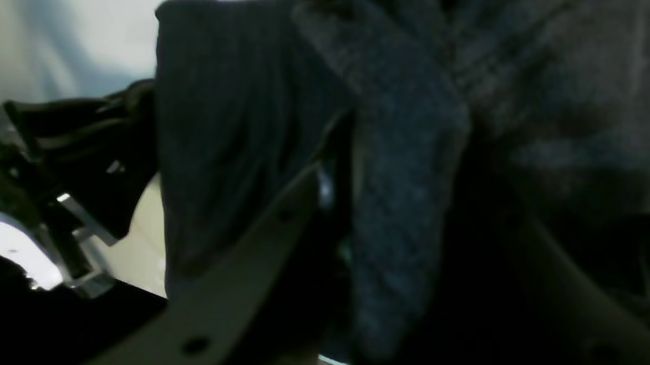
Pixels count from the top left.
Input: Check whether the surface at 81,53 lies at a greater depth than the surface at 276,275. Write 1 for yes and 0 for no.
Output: 1
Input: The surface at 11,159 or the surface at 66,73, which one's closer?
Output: surface at 11,159
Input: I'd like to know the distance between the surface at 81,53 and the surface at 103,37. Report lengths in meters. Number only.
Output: 0.027
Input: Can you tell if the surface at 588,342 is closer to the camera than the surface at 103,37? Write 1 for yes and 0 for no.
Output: 1
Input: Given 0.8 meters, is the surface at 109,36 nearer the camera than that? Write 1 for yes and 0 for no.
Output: 1
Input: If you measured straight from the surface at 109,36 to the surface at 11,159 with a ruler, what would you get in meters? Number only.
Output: 0.105
